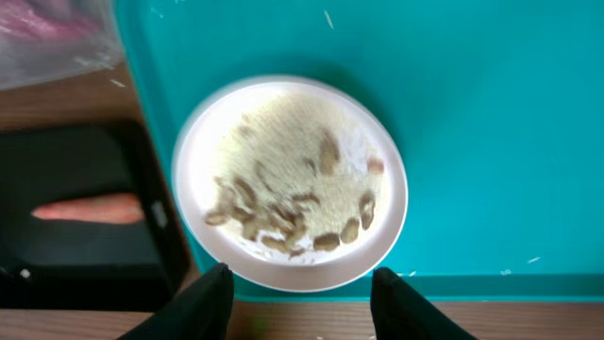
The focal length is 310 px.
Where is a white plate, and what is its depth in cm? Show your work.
Pixel: (184, 179)
Endpoints: (175, 184), (407, 184)
Apparent size = 407 - 175 = 232 px
Real size ~ 18.2 cm
Distance from the camera = focal length * real size / apparent size = 310 * 18.2 / 232 = 24.3 cm
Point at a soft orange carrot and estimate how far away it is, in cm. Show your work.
Pixel: (90, 208)
Endpoints: (87, 197), (87, 221)
Apparent size = 221 - 197 = 24 px
Real size ~ 2.3 cm
Distance from the camera = focal length * real size / apparent size = 310 * 2.3 / 24 = 29.7 cm
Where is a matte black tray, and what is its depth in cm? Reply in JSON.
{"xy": [85, 161], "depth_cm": 28.8}
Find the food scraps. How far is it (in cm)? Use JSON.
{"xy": [282, 212], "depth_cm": 24.8}
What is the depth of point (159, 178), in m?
0.271
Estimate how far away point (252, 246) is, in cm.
27.6
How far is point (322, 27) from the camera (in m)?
0.207
